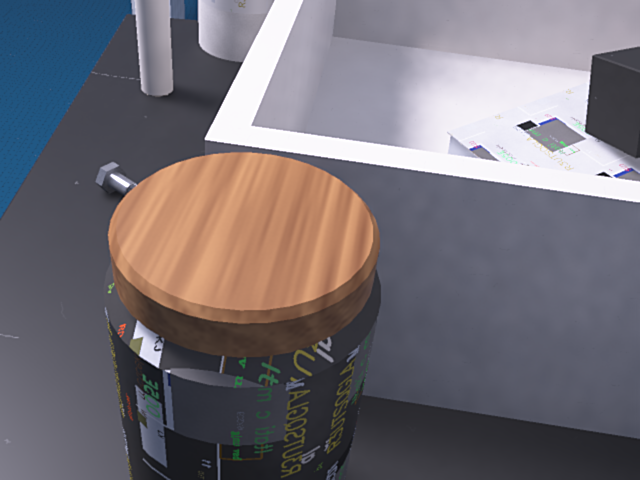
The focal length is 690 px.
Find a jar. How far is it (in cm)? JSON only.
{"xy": [241, 319], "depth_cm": 14.9}
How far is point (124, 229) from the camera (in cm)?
16.7
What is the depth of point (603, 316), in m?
0.26
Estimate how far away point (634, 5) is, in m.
0.56
